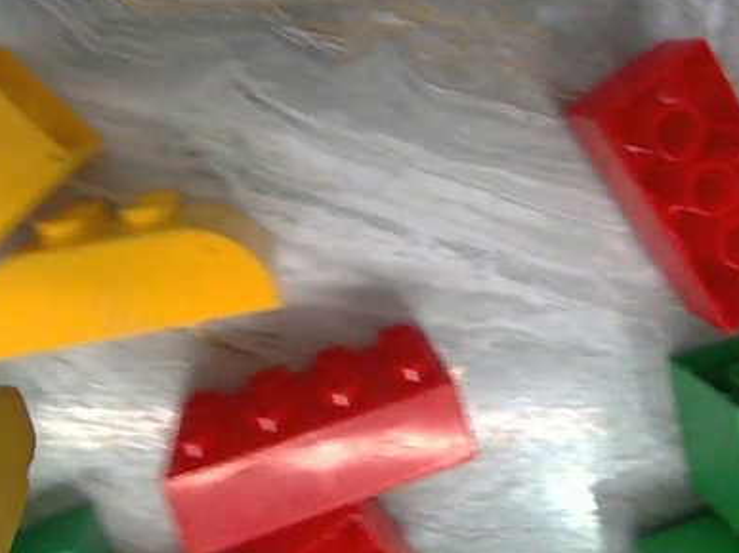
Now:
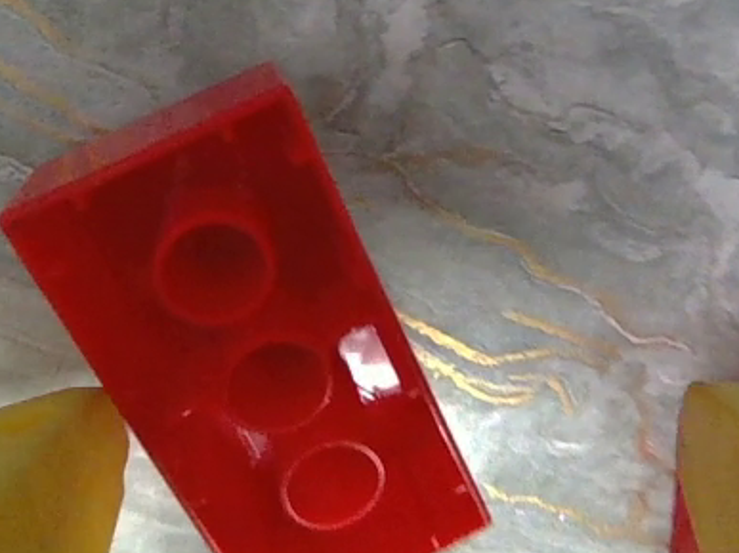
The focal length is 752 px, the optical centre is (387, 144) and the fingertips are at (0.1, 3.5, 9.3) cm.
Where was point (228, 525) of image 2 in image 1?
[702, 267]
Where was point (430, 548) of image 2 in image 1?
out of view
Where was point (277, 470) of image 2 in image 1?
[718, 237]
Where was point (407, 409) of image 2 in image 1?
out of view
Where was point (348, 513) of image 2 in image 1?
out of view
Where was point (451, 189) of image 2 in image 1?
out of view
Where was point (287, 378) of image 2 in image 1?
[716, 187]
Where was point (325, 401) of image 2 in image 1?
[735, 197]
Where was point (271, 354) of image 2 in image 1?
[708, 174]
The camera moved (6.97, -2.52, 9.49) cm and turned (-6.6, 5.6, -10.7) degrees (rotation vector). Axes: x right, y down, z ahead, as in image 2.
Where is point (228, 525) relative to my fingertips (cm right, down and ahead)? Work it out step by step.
Match in image 1: (702, 267)
Lens distortion: small
Corrected for the turn = (702, 267) rotated by (6.6, -5.6, 10.7) degrees = (596, 224)
Disparity in x = 596 − 228 = 368 px
Pixels from centre = 596 − 387 = 209 px
Depth = (focal length × move right − pixels from centre × move ahead) / disparity = (752 × 6.97 − 209 × 9.49) / 368 = (5241.44 − 1983.41) / 368 = 3258.03 / 368 = 8.9 cm
Right of the camera = (x − centre x) × depth / focal length = (228 − 387) × 8.9 / 752 = -1.9 cm
Down from the camera = (y − centre y) × depth / focal length = (525 − 144) × 8.9 / 752 = 4.5 cm
From the fingertips = (right, down, depth) − fingertips = (-1.9, 4.5, 8.9) − (0.1, 3.5, 9.3) = (-2.0, 1.0, -0.4) cm
Is that point where the fingertips would close? maybe
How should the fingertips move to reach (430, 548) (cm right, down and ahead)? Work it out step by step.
Match in image 1: out of view, so can't triangulate
Depth by eye ≈ 9.5 cm
Right of the camera = (x − centre x) × depth / focal length = (430 − 387) × 9.5 / 752 = 0.5 cm
Down from the camera = (y − centre y) × depth / focal length = (548 − 144) × 9.5 / 752 = 5.1 cm
From the fingertips = (right, down, depth) − fingertips = (0.5, 5.1, 9.5) − (0.1, 3.5, 9.3) = (0.4, 1.6, 0.2) cm
Is that point where the fingertips would close? maybe
